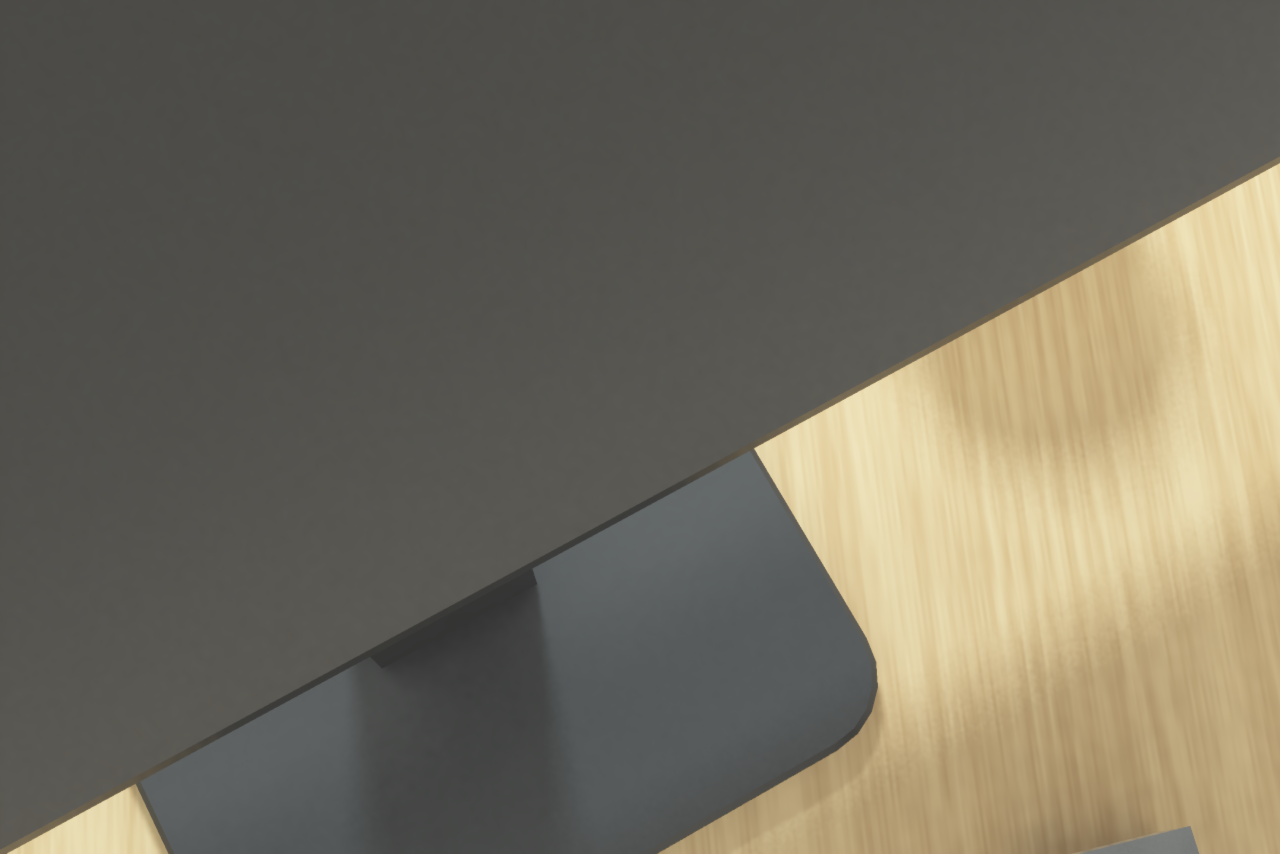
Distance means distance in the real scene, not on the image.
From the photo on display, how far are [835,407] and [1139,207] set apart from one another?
0.463 ft

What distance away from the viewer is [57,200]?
7.65 inches

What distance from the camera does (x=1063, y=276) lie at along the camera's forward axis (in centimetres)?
50.7

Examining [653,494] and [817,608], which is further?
[817,608]

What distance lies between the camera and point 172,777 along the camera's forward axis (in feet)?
1.79

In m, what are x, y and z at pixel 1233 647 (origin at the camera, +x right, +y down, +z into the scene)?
(0.189, 0.070, 0.564)

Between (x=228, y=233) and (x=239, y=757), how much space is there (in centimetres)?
35.6

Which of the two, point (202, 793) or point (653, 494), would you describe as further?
point (202, 793)

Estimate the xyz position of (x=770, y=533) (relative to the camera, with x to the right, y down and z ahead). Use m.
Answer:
(0.042, 0.034, 0.565)

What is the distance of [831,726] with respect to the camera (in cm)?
54.8

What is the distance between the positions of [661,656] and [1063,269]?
0.17m

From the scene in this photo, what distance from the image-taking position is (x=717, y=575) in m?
0.56

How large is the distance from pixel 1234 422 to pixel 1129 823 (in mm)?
137

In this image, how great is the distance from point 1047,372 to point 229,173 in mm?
423

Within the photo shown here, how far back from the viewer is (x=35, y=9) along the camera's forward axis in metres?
0.16

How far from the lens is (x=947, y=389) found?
0.59 meters

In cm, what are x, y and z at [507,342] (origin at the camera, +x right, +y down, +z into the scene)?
(-2.3, -1.5, 31.1)

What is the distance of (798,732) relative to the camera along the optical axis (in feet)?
1.80

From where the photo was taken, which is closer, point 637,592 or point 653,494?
point 653,494

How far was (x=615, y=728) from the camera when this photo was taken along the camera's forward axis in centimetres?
54.8

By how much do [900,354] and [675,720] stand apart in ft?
0.46
